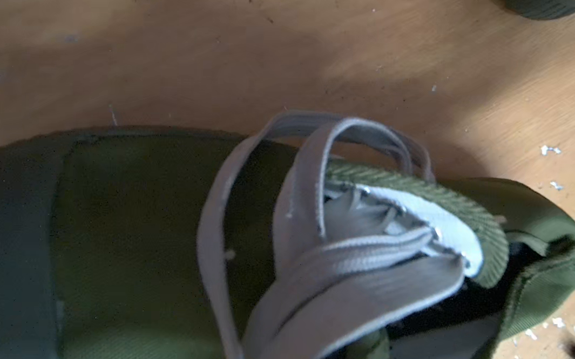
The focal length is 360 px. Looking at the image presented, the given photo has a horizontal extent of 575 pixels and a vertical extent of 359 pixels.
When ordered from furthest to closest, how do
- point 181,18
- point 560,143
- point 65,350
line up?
point 560,143, point 181,18, point 65,350

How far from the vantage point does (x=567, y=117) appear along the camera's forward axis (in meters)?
0.220

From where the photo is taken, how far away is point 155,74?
0.561ft

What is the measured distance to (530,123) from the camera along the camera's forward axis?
214 millimetres

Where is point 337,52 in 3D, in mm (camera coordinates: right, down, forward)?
(27, -63, 185)

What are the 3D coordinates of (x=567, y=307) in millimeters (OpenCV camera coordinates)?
(200, 86, 240)

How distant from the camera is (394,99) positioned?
194mm

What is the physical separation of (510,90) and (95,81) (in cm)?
22.7

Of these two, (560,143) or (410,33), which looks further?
(560,143)

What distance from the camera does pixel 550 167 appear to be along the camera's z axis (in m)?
0.222

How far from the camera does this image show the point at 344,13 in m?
0.183

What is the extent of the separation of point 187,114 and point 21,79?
0.064 m

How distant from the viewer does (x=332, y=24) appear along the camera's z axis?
182 millimetres

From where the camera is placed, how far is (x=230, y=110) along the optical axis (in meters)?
0.179

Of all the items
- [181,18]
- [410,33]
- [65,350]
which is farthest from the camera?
[410,33]

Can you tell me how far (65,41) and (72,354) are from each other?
11.3 centimetres

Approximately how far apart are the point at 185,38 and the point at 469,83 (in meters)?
0.159

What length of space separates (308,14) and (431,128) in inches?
3.63

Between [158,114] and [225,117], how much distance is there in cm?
2.9

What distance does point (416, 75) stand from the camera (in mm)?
195

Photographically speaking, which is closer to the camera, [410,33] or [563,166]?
[410,33]

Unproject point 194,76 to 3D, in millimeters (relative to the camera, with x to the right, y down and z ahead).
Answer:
(-42, -46, 174)

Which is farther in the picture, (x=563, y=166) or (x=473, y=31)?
(x=563, y=166)
